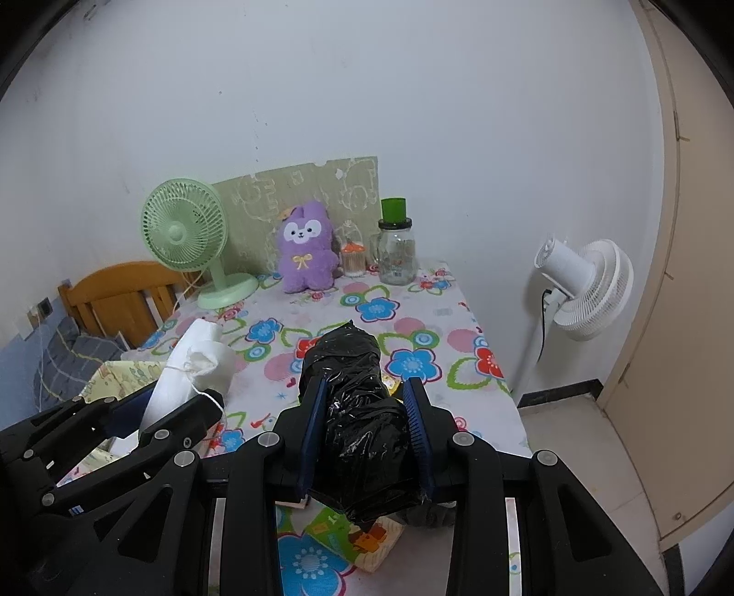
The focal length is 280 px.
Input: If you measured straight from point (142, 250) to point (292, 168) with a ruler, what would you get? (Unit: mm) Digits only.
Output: 596
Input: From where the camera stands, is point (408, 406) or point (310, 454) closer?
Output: point (310, 454)
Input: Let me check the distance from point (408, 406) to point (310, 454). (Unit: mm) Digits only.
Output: 43
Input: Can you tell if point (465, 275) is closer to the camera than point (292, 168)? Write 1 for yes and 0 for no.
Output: 0
